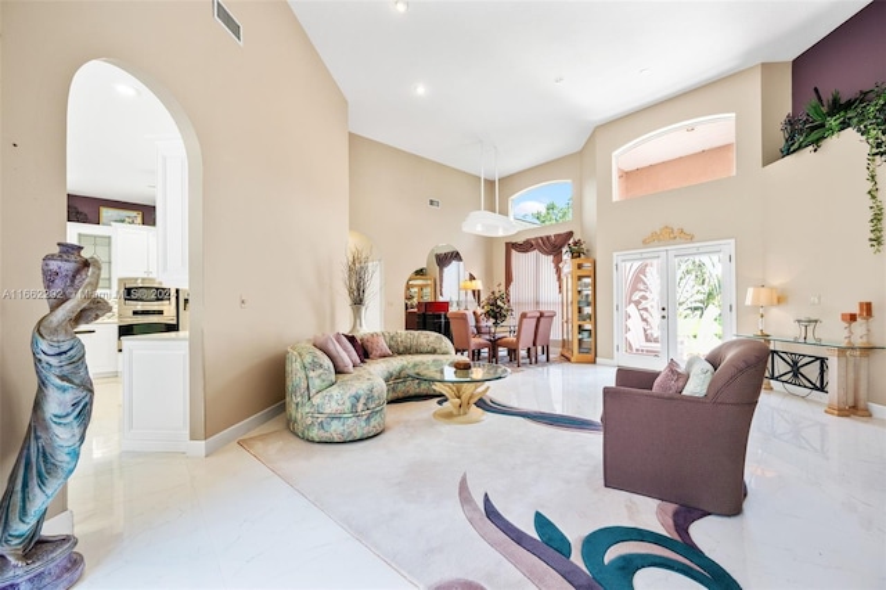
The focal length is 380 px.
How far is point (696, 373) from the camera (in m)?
2.330
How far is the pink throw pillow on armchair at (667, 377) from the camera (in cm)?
247.5
